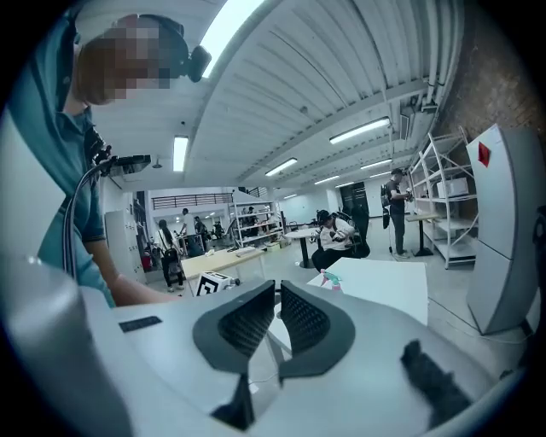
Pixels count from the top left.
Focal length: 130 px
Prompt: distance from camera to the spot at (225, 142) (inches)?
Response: 92.6

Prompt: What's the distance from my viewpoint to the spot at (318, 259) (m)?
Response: 1.903

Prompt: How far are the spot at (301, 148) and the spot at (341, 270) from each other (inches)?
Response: 129.9

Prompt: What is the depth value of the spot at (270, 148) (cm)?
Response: 302.6

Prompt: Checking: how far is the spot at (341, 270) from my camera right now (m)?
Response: 0.773

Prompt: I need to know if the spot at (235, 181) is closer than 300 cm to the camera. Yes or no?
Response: No.

